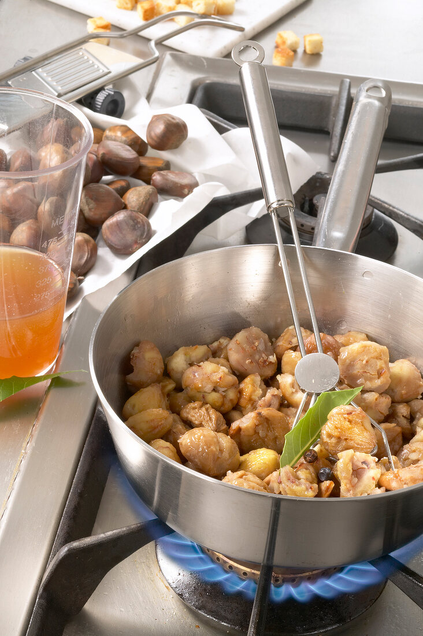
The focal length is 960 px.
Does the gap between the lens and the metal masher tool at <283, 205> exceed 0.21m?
yep

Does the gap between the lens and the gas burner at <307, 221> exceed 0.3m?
yep

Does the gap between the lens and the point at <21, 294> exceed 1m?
nope

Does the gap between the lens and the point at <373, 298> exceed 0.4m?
yep

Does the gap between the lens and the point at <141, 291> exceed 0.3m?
yep

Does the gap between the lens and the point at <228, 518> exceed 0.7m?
nope

